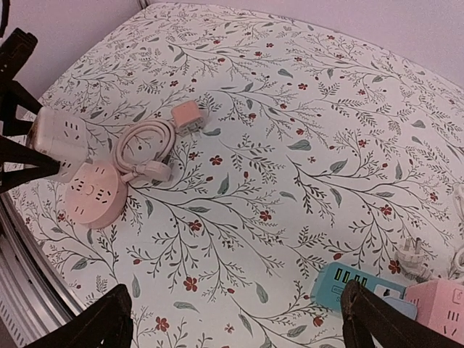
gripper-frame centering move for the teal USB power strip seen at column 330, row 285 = 99 mm to the right; 112 mm down.
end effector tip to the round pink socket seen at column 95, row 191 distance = 294 mm.
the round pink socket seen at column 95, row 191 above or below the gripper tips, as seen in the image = Above.
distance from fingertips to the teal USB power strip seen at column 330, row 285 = 175 mm.
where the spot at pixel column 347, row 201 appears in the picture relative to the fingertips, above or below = Above.
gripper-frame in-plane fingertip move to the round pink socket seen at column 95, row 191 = 194 mm to the left; 68 mm down.
